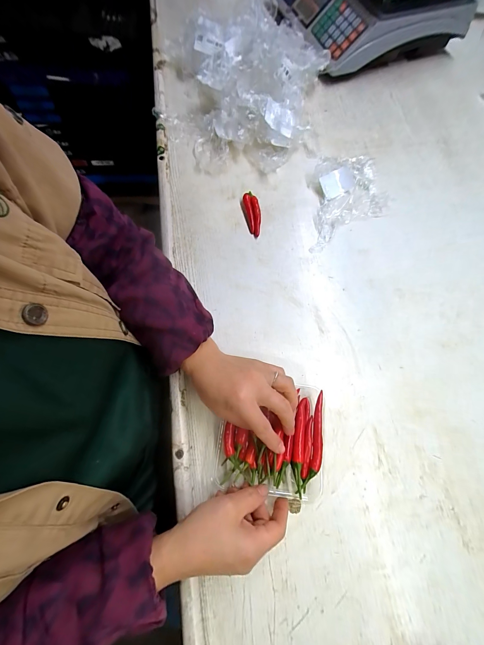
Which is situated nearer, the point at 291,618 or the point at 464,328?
the point at 291,618

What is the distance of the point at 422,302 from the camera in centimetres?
41.4

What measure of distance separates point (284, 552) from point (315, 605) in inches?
2.25

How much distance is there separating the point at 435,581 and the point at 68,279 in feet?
1.600

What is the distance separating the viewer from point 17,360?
6.62 inches

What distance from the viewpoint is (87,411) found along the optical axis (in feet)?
0.709

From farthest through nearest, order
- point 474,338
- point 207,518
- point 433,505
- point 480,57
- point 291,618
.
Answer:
point 480,57 → point 474,338 → point 433,505 → point 291,618 → point 207,518

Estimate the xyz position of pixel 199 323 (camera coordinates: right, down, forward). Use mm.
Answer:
(-49, 1, 312)

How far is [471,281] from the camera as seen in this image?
0.426 m

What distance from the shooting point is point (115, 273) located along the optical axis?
0.990 ft

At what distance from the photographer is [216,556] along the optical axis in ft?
0.772

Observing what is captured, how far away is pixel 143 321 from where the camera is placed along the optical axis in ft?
0.961

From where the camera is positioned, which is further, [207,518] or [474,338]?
[474,338]

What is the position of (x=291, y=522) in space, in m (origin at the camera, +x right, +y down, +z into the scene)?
(0.058, 0.233, 0.316)

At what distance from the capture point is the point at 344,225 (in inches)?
17.82

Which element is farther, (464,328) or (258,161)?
(258,161)

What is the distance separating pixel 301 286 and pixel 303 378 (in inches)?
5.57

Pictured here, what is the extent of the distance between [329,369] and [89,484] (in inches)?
11.78

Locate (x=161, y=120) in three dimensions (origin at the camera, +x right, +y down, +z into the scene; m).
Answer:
(-0.153, -0.384, 0.513)

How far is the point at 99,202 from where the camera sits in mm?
272

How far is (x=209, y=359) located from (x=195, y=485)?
0.503ft

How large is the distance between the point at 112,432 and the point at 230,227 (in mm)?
349

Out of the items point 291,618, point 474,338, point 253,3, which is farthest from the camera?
point 253,3
